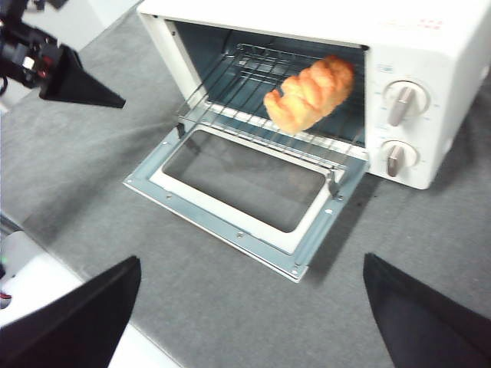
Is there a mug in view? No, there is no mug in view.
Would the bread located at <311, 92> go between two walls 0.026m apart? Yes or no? No
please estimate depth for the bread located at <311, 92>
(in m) 0.374m
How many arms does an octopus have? Eight arms
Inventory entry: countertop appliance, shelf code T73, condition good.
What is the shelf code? T73
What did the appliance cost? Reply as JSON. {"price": null, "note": "can't tell from the photo"}
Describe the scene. A white toaster oven sits on a grey speckled surface with its door folded open. A golden-brown piece of bread, shaped like a croissant, rests on the wire rack. Dark gripper parts show at the edges of the view.
